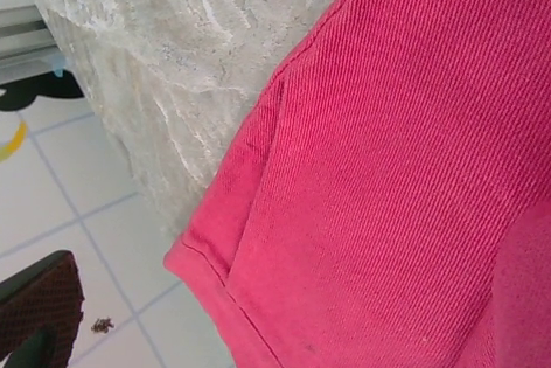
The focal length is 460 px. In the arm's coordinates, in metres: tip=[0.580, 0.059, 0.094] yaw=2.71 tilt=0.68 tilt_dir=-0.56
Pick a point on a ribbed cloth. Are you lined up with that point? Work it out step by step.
Ribbed cloth: pixel (445, 125)
Going straight down, the gripper lands at: (448, 140)
Gap right in the picture ≈ -0.002 m
Gap up in the picture ≈ 0.005 m
Picture right, in the arm's axes = (cos(yaw), sin(yaw)) = (cos(2.71), sin(2.71)) = (-0.908, 0.418)
Picture up, in the arm's axes = (-sin(yaw), cos(yaw)) = (-0.418, -0.908)
Move = gap right × picture right + gap up × picture up = -0.002 × (-0.908, 0.418) + 0.005 × (-0.418, -0.908) = (0.000, -0.005) m
Target = tip + move = (0.580, 0.059) + (0.000, -0.005) = (0.580, 0.054) m
Distance to move = √(0.000² + (-0.005)²) = 0.005 m
Lined up (within 0.02 m)? 0.005 < 0.02, so yes
